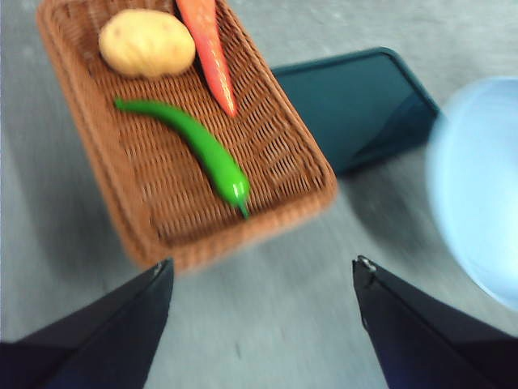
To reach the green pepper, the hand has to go left.
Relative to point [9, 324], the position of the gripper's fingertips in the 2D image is higher.
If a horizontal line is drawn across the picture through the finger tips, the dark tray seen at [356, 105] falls above it.
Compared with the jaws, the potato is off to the left.
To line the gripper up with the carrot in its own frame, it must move 80 mm up.
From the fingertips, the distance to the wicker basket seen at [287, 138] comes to 252 mm.
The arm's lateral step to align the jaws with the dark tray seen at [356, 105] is 120 mm right.
